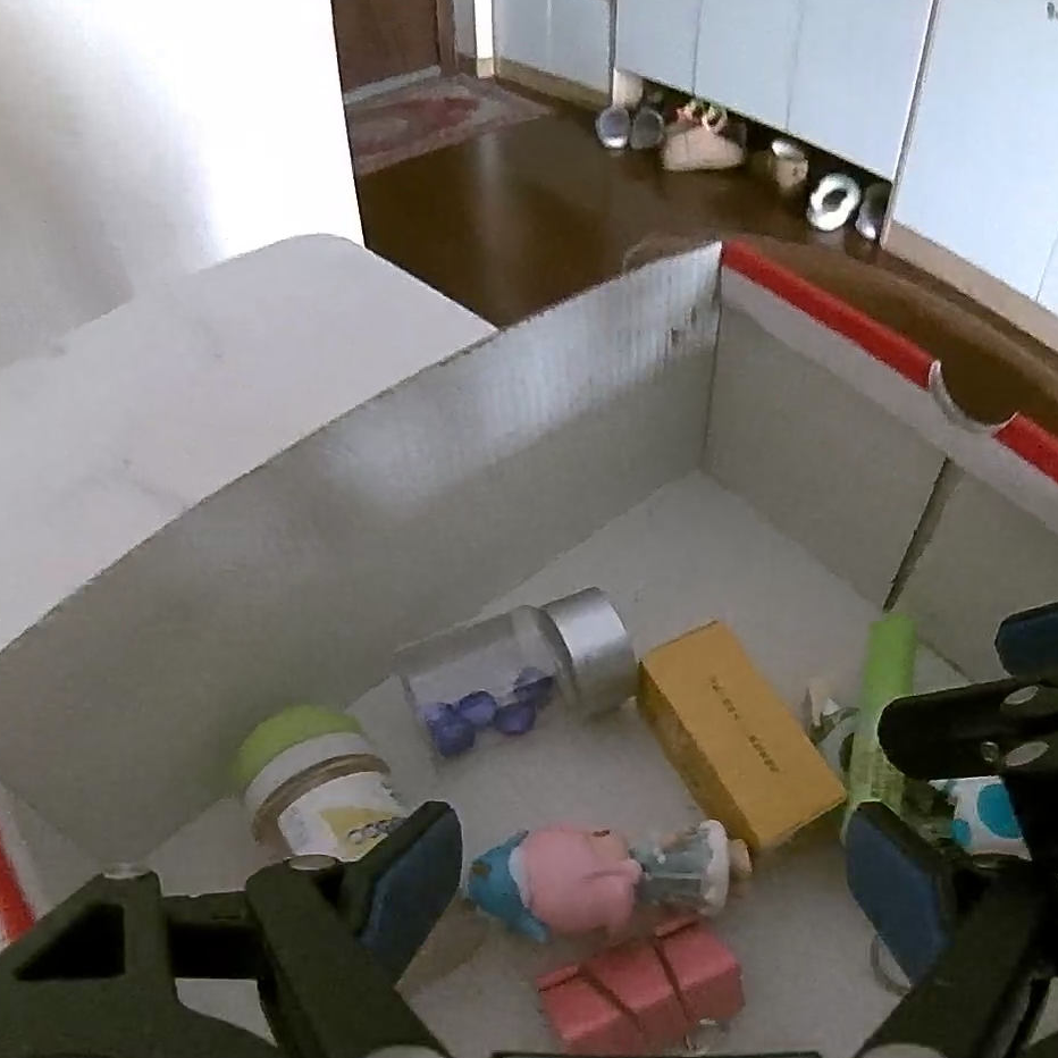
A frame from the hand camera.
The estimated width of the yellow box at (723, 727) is 4 centimetres.
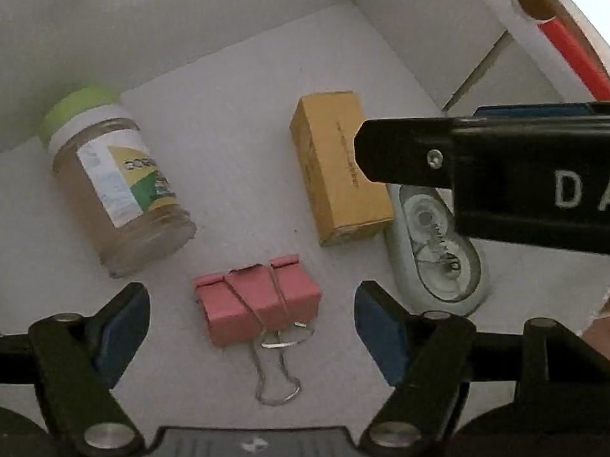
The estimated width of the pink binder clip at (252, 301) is 3 centimetres.
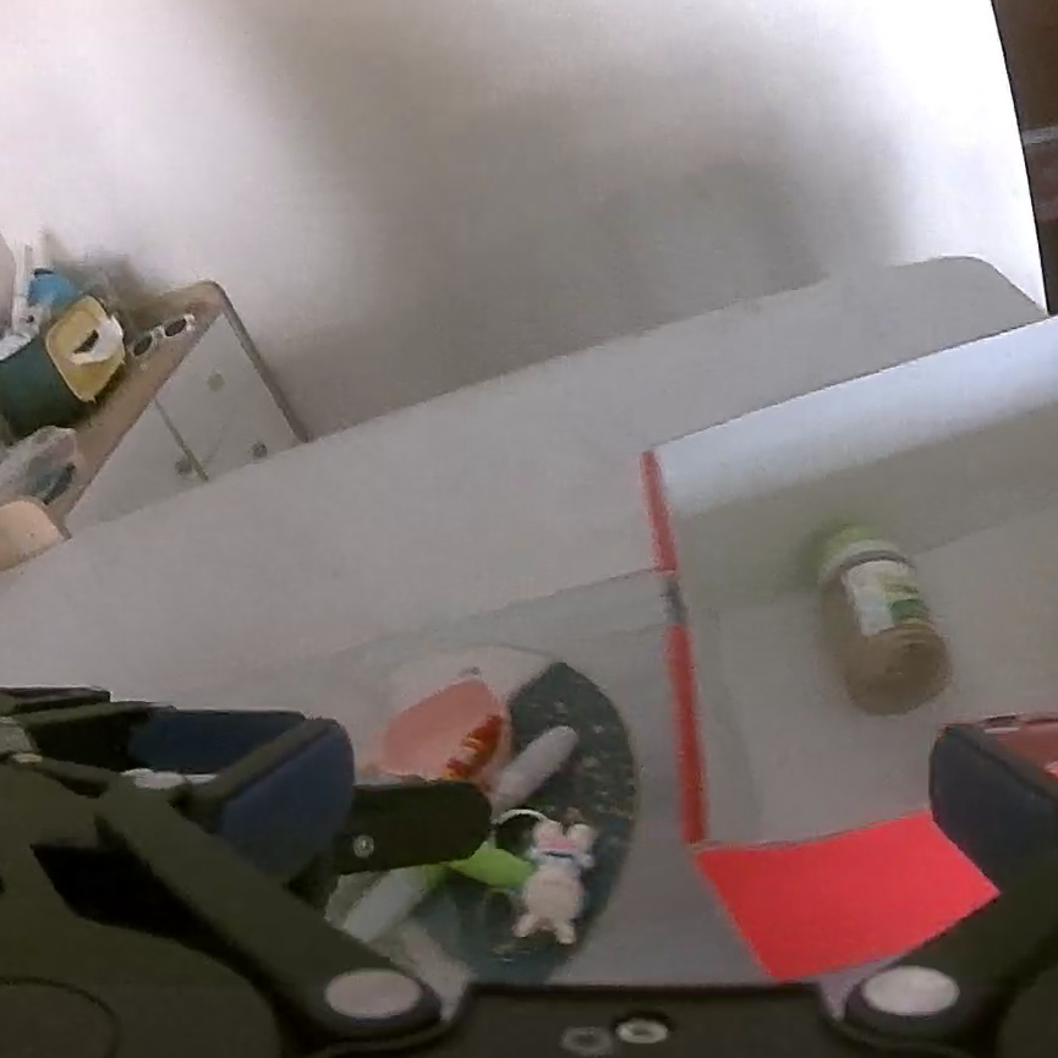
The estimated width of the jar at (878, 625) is 5 centimetres.
